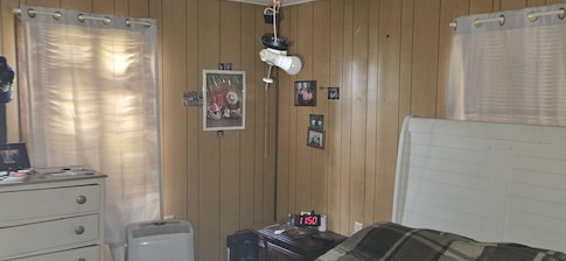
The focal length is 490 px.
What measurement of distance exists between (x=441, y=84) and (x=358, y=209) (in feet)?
3.64

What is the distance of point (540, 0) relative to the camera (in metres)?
2.41

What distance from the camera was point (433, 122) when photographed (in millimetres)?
2790

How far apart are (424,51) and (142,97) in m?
1.91

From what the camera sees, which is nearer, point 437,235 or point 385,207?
point 437,235

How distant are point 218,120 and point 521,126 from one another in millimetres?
2290

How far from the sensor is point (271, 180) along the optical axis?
14.1ft

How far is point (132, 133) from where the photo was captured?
3.43m

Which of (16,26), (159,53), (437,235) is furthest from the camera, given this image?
(159,53)

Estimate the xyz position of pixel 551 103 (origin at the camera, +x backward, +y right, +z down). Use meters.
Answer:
(-2.35, 1.31, -0.13)

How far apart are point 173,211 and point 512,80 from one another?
2547 millimetres

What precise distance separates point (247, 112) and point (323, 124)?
70 centimetres

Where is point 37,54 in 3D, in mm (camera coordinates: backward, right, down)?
(-3030, -1486, -464)

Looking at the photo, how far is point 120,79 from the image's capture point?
11.0ft

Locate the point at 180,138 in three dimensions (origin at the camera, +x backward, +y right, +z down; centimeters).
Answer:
(-375, -77, 6)

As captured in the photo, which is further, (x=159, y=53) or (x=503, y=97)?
(x=159, y=53)

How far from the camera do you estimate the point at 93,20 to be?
322 cm

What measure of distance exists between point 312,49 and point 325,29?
0.20m

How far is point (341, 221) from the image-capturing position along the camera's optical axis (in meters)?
3.65

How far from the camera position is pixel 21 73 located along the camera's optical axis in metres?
3.05

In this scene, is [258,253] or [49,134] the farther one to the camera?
[258,253]

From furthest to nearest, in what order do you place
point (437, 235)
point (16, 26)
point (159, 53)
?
point (159, 53)
point (16, 26)
point (437, 235)

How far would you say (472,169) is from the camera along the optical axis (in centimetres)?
253
